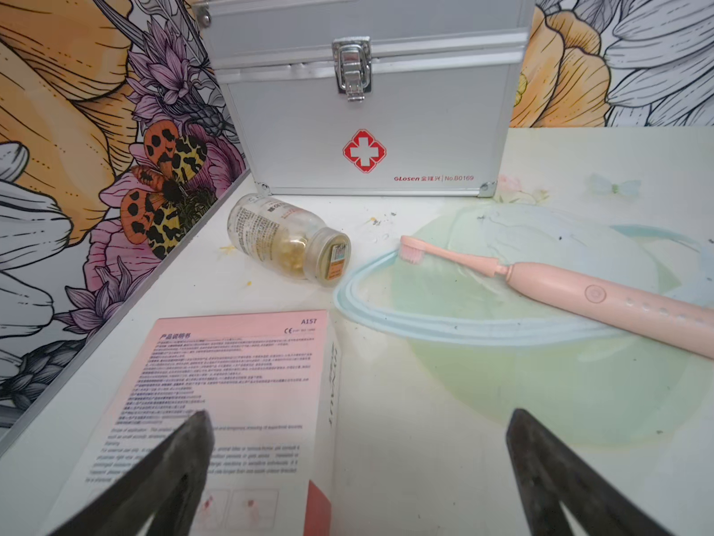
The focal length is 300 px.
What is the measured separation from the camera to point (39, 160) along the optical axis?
237mm

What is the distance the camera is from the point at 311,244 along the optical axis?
211mm

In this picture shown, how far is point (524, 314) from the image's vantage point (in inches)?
7.75

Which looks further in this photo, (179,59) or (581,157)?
(179,59)

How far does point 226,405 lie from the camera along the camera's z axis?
13.3 centimetres

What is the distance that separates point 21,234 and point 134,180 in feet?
0.327

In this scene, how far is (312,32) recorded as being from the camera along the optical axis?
8.54 inches

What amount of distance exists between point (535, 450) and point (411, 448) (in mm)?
85

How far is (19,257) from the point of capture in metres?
0.233

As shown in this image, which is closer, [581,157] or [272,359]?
[272,359]

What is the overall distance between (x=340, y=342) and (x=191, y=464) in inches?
4.68

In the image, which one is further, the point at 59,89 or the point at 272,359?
the point at 59,89

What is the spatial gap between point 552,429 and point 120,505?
174 millimetres

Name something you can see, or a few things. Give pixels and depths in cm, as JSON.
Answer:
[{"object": "pink electric toothbrush", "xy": [640, 315], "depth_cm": 16.7}, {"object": "pink box", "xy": [232, 395], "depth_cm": 13.6}]

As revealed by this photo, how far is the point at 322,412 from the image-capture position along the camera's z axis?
134mm

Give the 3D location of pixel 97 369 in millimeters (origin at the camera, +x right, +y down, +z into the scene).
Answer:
(-179, 66, 215)

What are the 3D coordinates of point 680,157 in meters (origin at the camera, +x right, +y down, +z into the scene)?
(0.329, -0.105, 0.295)

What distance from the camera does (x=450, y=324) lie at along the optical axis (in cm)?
20.0
